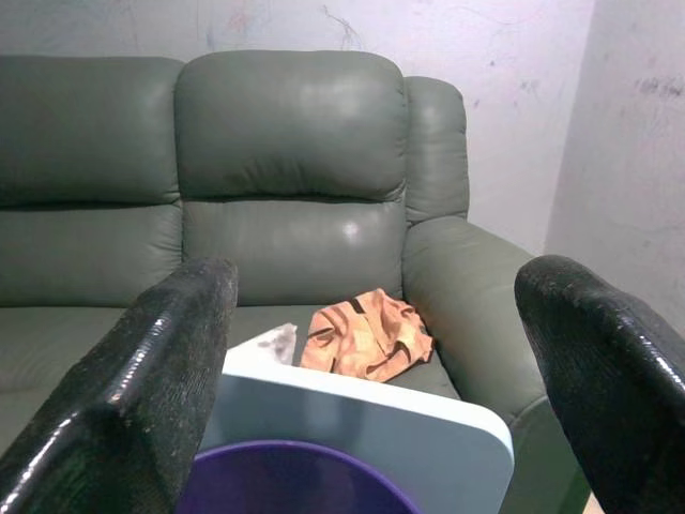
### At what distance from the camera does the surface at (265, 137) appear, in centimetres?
Roughly 95.5 centimetres from the viewpoint.

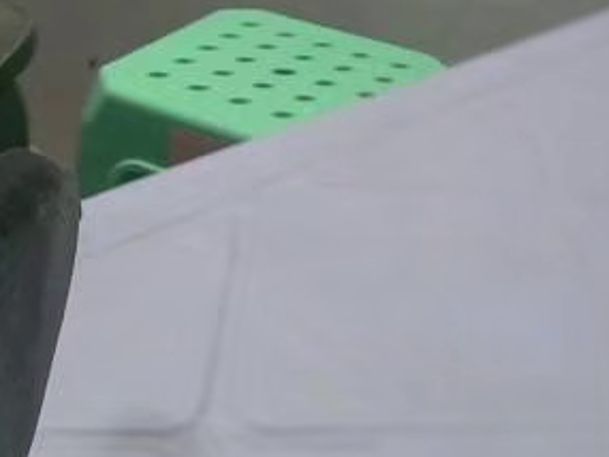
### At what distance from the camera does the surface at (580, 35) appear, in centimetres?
Roughly 49.7 centimetres from the viewpoint.

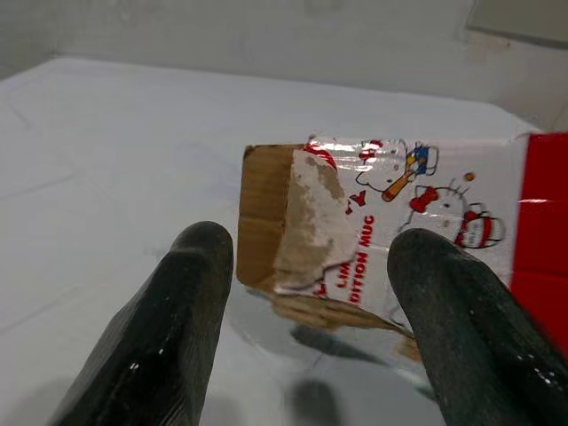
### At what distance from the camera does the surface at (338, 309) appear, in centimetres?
Roughly 14.0 centimetres from the viewpoint.

